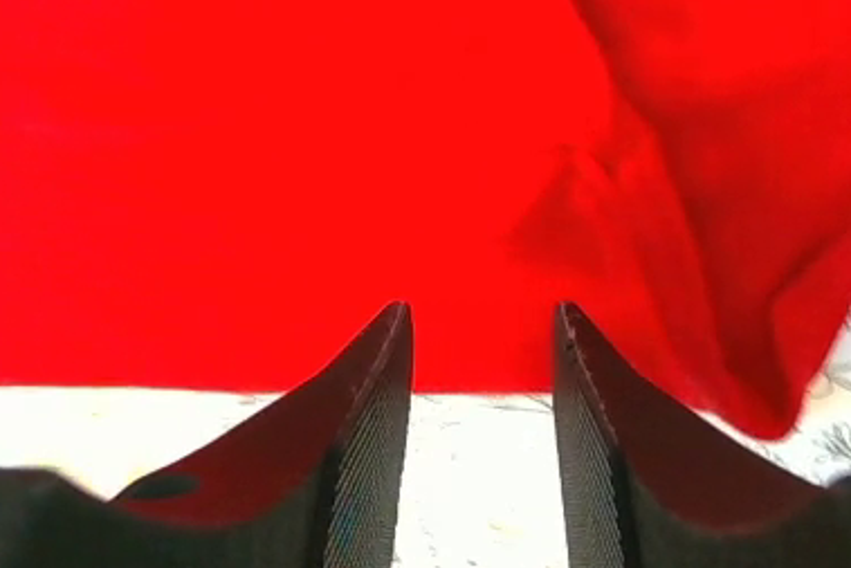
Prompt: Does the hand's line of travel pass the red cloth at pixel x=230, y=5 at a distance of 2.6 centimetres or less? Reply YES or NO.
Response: NO

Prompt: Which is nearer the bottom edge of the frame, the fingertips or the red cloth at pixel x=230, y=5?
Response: The fingertips are closer to the bottom edge than the red cloth at pixel x=230, y=5.

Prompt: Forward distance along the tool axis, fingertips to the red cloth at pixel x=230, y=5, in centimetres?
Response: Around 8.1 centimetres forward.

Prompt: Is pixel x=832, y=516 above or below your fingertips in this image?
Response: In the image, pixel x=832, y=516 is below the fingertips.

